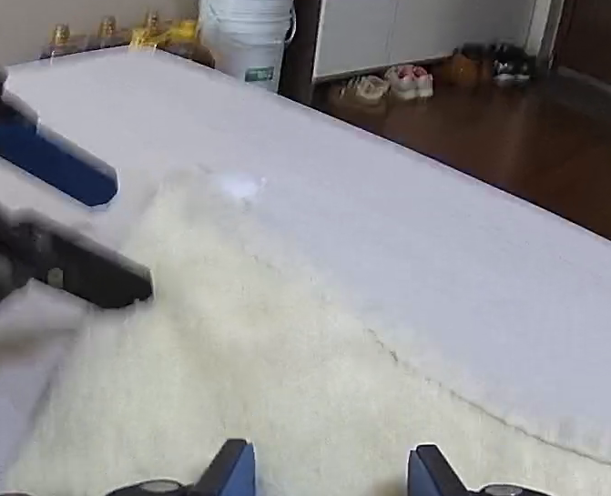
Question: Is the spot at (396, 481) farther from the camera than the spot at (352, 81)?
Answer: no

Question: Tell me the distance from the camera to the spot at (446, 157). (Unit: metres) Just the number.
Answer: 2.07

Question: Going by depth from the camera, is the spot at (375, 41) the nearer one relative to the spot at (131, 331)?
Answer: no

